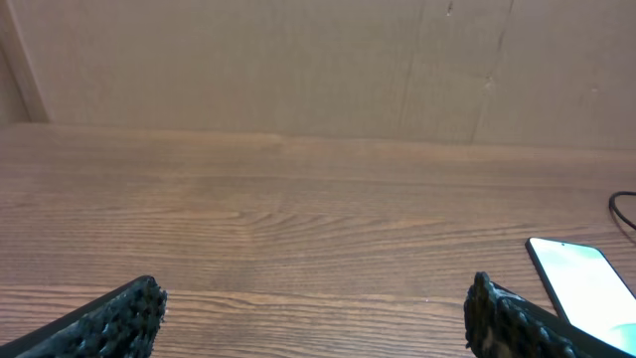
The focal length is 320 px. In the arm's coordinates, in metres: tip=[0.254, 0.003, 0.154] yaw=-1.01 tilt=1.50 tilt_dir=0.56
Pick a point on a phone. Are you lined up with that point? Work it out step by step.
Phone: at (590, 294)
Where the gripper would land if lowered vertically: below the image
Gap right in the image ≈ 0.270 m
Gap up in the image ≈ 0.144 m
Image right, in the arm's axes = (cos(yaw), sin(yaw)) = (cos(-1.01), sin(-1.01)) = (0.532, -0.847)
Image up, in the arm's axes = (-sin(yaw), cos(yaw)) = (0.847, 0.532)
Move = gap right * image right + gap up * image up = 0.270 * (0.532, -0.847) + 0.144 * (0.847, 0.532) = (0.266, -0.152) m
Goal = tip + move = (0.254, 0.003) + (0.266, -0.152) = (0.520, -0.149) m
Distance to move = sqrt(0.266^2 + (-0.152)^2) = 0.306 m
Lined up (within 0.02 m)? 0.306 >= 0.02, so no
